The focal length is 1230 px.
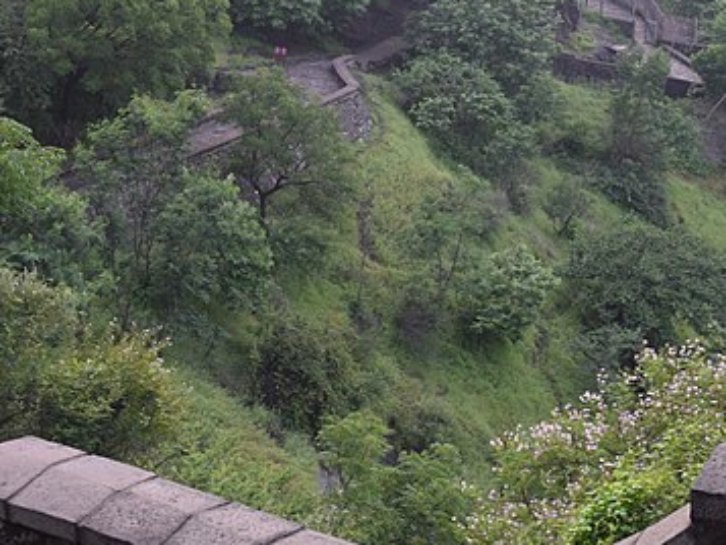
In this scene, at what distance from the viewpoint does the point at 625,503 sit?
476 cm

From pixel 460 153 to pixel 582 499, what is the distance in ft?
62.1

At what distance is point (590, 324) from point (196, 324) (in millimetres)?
8671

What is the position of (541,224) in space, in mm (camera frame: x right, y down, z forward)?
(3767, -1004, 25649)

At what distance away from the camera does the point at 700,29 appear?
36990mm

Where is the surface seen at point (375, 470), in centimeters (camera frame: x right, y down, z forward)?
(11, 168, 1046)

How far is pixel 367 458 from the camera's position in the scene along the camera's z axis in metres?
11.6

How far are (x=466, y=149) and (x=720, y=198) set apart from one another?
799 cm

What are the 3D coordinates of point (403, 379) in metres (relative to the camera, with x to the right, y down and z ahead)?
(0.64, 1.66, 19.15)

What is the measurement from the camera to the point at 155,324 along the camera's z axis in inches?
661

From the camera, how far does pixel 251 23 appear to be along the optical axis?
88.9 feet

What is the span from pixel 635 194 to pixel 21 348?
1981 cm

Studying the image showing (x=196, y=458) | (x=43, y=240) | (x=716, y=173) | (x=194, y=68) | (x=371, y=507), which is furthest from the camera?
(x=716, y=173)

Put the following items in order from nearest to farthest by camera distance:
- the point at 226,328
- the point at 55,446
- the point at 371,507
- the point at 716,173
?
the point at 55,446 < the point at 371,507 < the point at 226,328 < the point at 716,173

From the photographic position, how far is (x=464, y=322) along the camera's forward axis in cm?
2095

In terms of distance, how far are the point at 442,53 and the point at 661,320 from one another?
8591 millimetres

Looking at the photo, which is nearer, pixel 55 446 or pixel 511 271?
pixel 55 446

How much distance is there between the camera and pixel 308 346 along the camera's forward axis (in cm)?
1798

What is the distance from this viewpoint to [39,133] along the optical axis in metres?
20.5

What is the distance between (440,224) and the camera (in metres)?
21.4

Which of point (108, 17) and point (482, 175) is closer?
point (108, 17)

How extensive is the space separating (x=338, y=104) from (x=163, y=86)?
5073 mm
